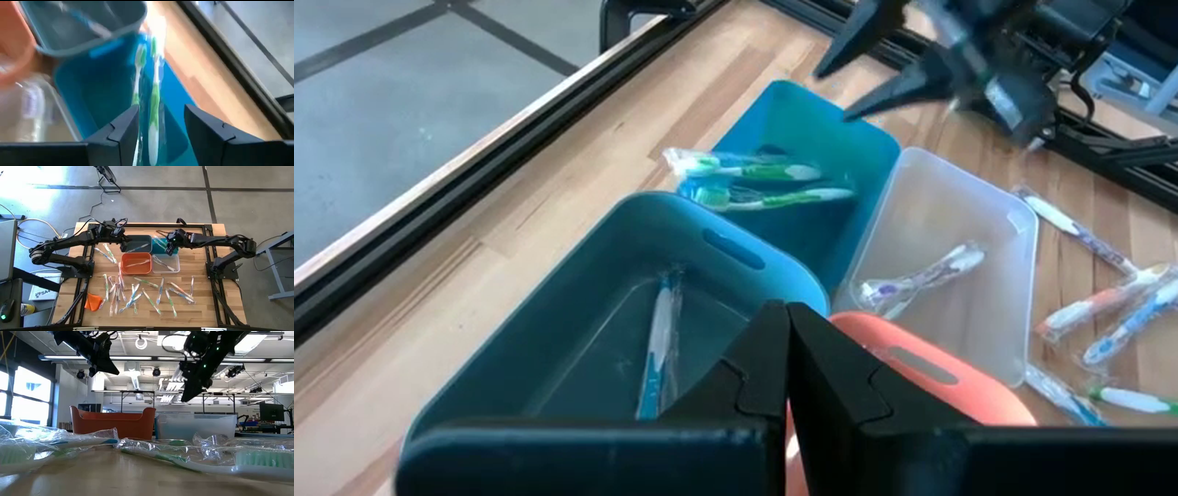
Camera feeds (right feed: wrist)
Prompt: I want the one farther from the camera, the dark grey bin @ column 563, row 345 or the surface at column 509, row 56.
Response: the surface at column 509, row 56

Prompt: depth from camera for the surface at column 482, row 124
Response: roughly 1.474m

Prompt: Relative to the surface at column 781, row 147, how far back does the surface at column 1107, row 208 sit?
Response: roughly 0.075m

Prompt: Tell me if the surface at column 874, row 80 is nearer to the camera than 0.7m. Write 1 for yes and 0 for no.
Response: 1

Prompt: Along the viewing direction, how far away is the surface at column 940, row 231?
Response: roughly 0.447m

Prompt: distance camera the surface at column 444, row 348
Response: roughly 0.293m

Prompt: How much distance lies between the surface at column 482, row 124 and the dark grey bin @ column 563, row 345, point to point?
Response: roughly 1.433m

